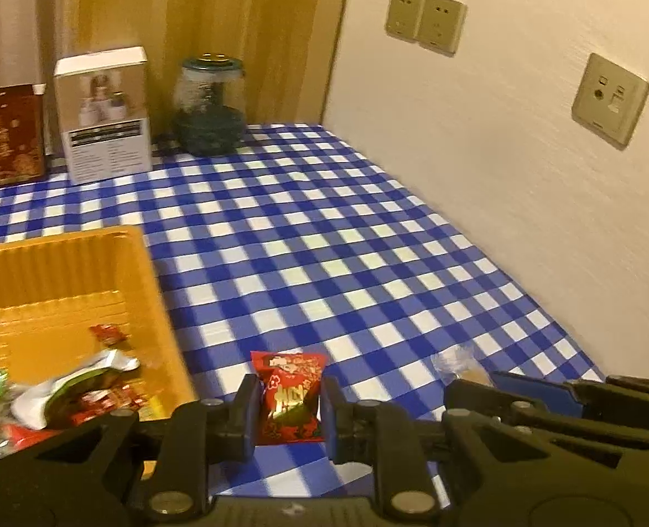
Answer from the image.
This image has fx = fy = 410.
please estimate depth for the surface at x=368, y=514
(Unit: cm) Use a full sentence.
From the lens, the surface at x=368, y=514 is about 5.7 cm away.
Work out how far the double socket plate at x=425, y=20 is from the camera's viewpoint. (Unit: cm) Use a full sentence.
The double socket plate at x=425, y=20 has a depth from the camera of 56.8 cm.
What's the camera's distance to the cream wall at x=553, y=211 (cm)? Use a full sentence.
Judging by eye, the cream wall at x=553, y=211 is 47.5 cm from the camera.
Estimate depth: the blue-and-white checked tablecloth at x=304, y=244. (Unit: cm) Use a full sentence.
Measured from the camera, the blue-and-white checked tablecloth at x=304, y=244 is 51.8 cm away.
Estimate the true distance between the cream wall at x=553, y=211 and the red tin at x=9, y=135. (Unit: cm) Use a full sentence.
In the real scene, the cream wall at x=553, y=211 and the red tin at x=9, y=135 are separated by 76.9 cm, point to point.
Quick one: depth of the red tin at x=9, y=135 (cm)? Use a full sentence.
From where the picture was taken, the red tin at x=9, y=135 is about 45.8 cm away.
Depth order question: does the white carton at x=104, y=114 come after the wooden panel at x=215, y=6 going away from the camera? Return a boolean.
False
